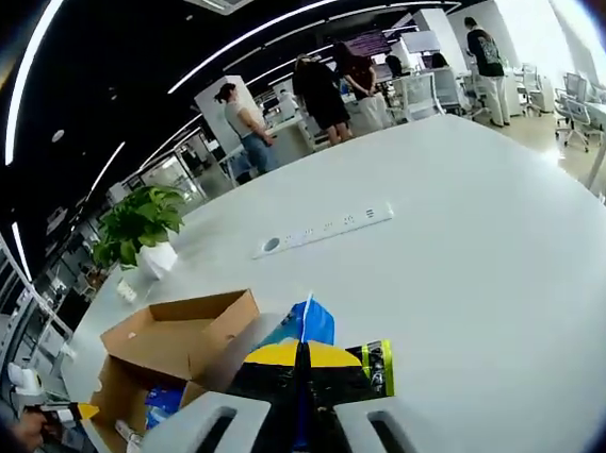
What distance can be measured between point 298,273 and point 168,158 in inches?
255.43

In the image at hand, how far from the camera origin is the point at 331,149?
0.897m

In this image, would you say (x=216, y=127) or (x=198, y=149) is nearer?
(x=216, y=127)

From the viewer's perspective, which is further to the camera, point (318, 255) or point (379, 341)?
point (318, 255)

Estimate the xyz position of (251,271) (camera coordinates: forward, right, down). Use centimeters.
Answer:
(44.1, -10.3, 9.1)

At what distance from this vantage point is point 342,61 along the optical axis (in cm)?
209.4

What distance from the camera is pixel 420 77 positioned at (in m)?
1.677

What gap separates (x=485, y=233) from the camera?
250mm

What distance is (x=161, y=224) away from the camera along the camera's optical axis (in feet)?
1.975

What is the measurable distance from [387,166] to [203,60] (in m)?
4.193

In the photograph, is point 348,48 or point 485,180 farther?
point 348,48

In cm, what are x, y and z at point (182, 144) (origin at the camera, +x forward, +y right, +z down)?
(545.2, -340.8, -238.4)

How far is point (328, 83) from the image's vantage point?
7.489 feet

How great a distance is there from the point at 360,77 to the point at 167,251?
2.575m

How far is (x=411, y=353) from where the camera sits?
18.7 centimetres

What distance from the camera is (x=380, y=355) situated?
0.198 m

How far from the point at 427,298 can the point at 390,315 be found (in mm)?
50

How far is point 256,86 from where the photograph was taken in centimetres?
563.6

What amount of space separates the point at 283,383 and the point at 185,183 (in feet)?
20.901

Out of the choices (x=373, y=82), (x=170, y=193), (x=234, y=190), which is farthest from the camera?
(x=373, y=82)

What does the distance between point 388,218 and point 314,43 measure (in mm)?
6574

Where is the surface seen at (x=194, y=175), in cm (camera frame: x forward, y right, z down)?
(554.9, -296.0, -140.7)

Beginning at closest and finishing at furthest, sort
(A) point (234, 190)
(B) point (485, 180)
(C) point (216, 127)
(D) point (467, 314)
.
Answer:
(D) point (467, 314), (B) point (485, 180), (A) point (234, 190), (C) point (216, 127)
